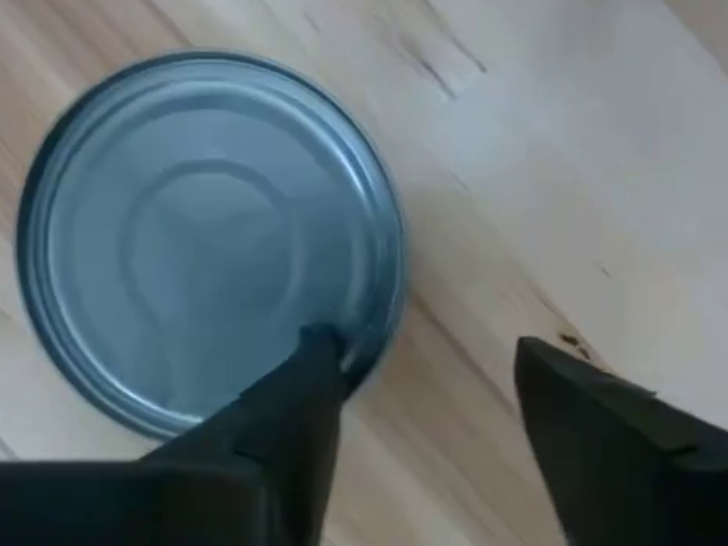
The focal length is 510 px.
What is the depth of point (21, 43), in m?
0.141
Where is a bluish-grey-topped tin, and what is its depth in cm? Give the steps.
Pixel: (210, 224)
Endpoints: (20, 285), (389, 185)
Apparent size = sqrt((389 - 20)**2 + (285 - 185)**2) = 382 px
Physical size ~ 8.4 cm
Distance = focal length * physical size / apparent size = 510 * 8.4 / 382 = 11.2 cm
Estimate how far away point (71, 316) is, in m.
0.112
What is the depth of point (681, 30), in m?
0.127
